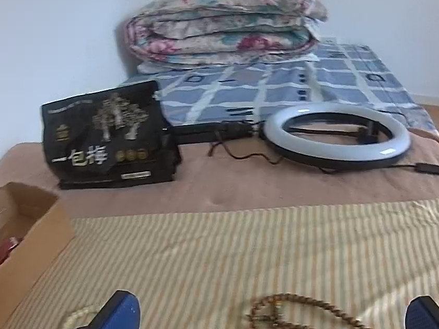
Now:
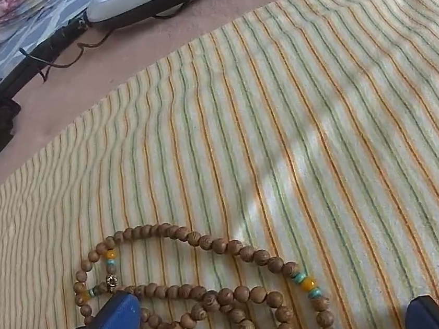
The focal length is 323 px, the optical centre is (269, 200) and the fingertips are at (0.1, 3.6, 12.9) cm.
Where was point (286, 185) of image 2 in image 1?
[384, 306]
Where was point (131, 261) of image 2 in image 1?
[291, 311]
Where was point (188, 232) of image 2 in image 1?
[335, 308]
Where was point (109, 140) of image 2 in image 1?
[284, 238]
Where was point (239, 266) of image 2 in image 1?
out of view
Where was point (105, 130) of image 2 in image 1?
[281, 230]
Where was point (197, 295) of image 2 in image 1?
out of view
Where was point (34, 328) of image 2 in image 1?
[190, 322]
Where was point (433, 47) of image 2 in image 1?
out of view
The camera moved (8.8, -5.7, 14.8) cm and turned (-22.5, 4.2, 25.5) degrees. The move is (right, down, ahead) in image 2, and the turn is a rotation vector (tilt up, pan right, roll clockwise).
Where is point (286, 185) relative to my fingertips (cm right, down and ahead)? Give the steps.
Same point in image 1: (384, 306)
Lens distortion: too large to triangulate
Depth by eye ≈ 14.6 cm
Right of the camera = (x − centre x) × depth / focal length = (286 − 269) × 14.6 / 323 = 0.8 cm
Down from the camera = (y − centre y) × depth / focal length = (185 − 200) × 14.6 / 323 = -0.7 cm
From the fingertips = (right, down, depth) − fingertips = (0.8, -0.7, 14.6) − (0.1, 3.6, 12.9) = (0.7, -4.3, 1.7) cm
Would closing now pinch that exact spot? no
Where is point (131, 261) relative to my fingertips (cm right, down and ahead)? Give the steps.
Same point in image 1: (291, 311)
Lens distortion: too large to triangulate
Depth by eye ≈ 15.5 cm
Right of the camera ≈ -7.2 cm
Down from the camera ≈ 3.2 cm
From the fingertips = (right, down, depth) − fingertips = (-7.2, 3.2, 15.5) − (0.1, 3.6, 12.9) = (-7.3, -0.4, 2.6) cm
Would closing now pinch that exact spot? no
